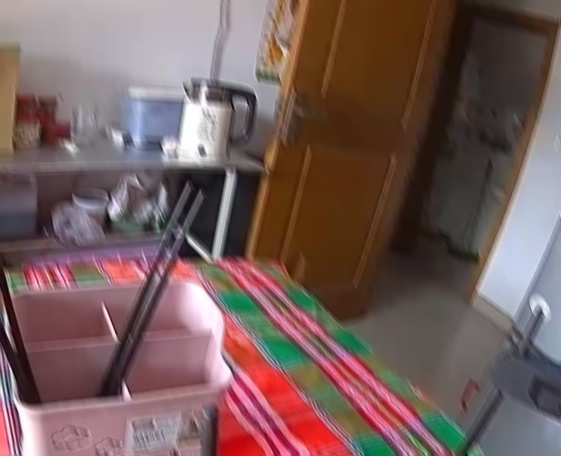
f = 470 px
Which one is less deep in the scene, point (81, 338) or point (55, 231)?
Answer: Point (81, 338).
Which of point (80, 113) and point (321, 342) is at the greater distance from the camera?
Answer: Point (80, 113).
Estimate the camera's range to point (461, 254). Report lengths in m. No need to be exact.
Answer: 4.0 m.
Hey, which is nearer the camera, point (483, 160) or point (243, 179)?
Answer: Point (243, 179).
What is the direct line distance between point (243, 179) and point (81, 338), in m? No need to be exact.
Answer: 1.2 m.
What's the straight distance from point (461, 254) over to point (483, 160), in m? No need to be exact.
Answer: 0.9 m.
